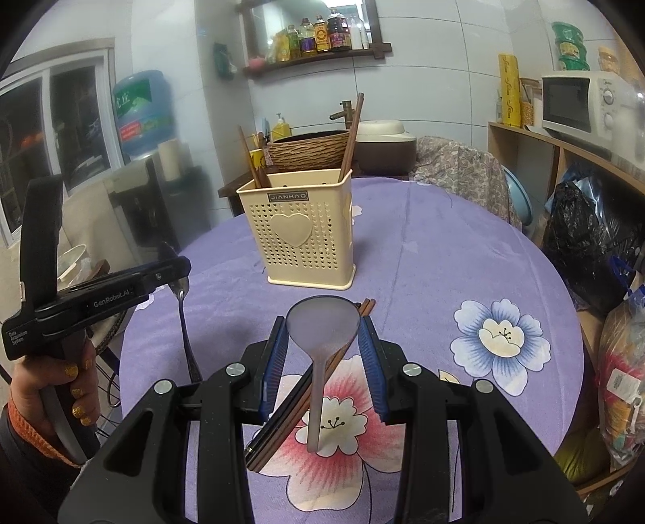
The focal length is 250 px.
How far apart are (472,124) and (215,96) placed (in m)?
1.253

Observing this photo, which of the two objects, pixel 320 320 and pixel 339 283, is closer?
pixel 320 320

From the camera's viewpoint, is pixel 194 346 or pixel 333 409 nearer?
pixel 333 409

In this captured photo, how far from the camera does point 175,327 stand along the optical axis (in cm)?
31.7

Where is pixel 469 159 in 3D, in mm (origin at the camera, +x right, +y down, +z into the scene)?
(498, -344, 692)

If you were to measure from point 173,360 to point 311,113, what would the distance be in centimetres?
125.7

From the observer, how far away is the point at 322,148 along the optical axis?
0.854m

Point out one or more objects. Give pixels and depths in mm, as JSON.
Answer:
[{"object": "translucent plastic spoon", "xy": [322, 326], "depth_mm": 128}]

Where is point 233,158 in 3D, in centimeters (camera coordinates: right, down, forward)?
(-43.6, -49.6, 108.1)

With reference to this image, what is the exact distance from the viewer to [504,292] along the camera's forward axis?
0.925ft

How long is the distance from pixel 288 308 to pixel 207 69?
1112mm

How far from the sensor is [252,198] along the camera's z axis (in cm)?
29.8

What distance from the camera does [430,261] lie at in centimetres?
36.8

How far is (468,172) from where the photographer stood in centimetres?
71.1

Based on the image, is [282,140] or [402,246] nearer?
[402,246]

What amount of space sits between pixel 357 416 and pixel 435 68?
4.472ft

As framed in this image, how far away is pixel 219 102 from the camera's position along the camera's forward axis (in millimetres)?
899

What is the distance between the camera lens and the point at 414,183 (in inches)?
24.87
